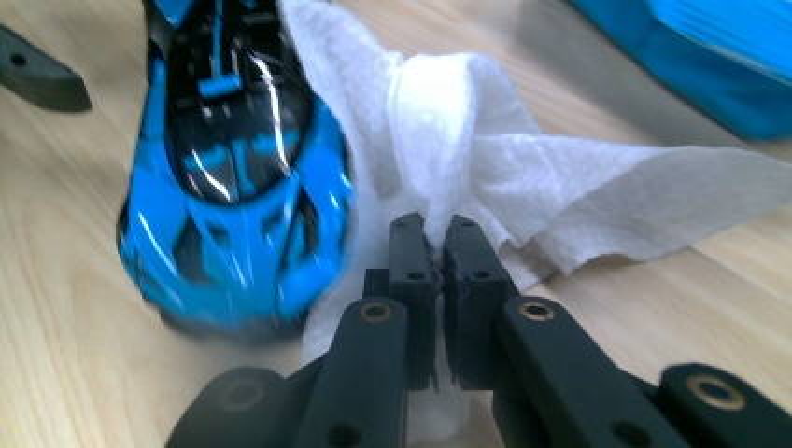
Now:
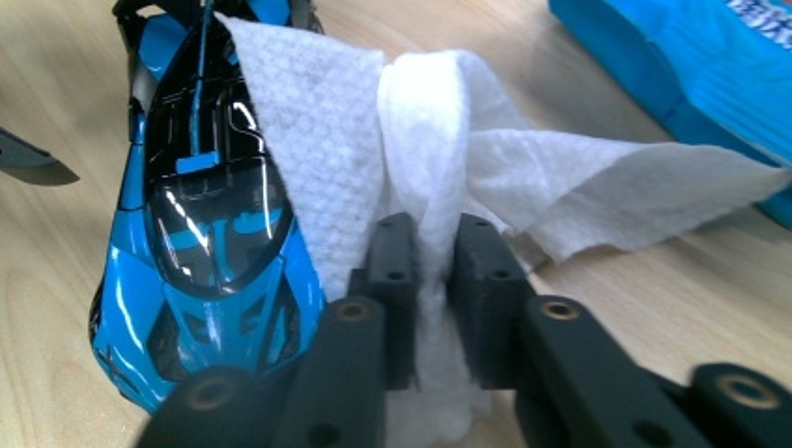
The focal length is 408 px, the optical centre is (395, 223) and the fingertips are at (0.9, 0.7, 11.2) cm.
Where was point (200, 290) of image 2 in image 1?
[221, 203]
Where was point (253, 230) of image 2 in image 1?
[270, 149]
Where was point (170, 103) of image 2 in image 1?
[190, 38]
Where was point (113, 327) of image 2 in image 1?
[138, 236]
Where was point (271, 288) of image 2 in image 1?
[290, 201]
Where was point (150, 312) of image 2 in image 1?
[174, 223]
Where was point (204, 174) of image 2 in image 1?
[224, 99]
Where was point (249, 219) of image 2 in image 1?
[266, 139]
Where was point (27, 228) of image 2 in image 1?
[44, 166]
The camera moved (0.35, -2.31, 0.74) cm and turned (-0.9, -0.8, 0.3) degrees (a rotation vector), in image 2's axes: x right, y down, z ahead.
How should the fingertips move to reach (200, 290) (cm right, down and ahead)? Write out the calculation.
Same point in image 1: (221, 203)
Lens distortion: small
Corrected for the turn = (221, 203) rotated by (0.9, 0.8, -0.3) degrees = (227, 198)
Disparity in y = 198 - 290 = -92 px
Pixels from centre = 198 - 223 = -25 px
Depth = (focal length * move down - pixels from centre * move ahead) / disparity = (408 * (-2.31) - (-25) * 0.74) / (-92) = (-942.48 - (-18.5)) / (-92) = -923.98 / (-92) = 10.0 cm
Right of the camera = (x - centre x) * depth / focal length = (200 - 395) * 10.0 / 408 = -4.8 cm
Down from the camera = (y - centre y) * depth / focal length = (290 - 223) * 10.0 / 408 = 1.6 cm
From the fingertips = (right, down, depth) - fingertips = (-4.8, 1.6, 10.0) - (0.9, 0.7, 11.2) = (-5.7, 0.9, -1.2) cm
Would closing now pinch that exact spot? no
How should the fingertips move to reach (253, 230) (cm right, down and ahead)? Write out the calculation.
Same point in image 1: (270, 149)
Lens distortion: small
Corrected for the turn = (270, 149) rotated by (0.9, 0.8, -0.3) degrees = (275, 143)
Disparity in y = 143 - 230 = -87 px
Pixels from centre = 143 - 223 = -80 px
Depth = (focal length * move down - pixels from centre * move ahead) / disparity = (408 * (-2.31) - (-80) * 0.74) / (-87) = (-942.48 - (-59.2)) / (-87) = -883.28 / (-87) = 10.2 cm
Right of the camera = (x - centre x) * depth / focal length = (253 - 395) * 10.2 / 408 = -3.5 cm
Down from the camera = (y - centre y) * depth / focal length = (230 - 223) * 10.2 / 408 = 0.2 cm
From the fingertips = (right, down, depth) - fingertips = (-3.5, 0.2, 10.2) - (0.9, 0.7, 11.2) = (-4.4, -0.5, -1.0) cm
Would closing now pinch that exact spot? maybe
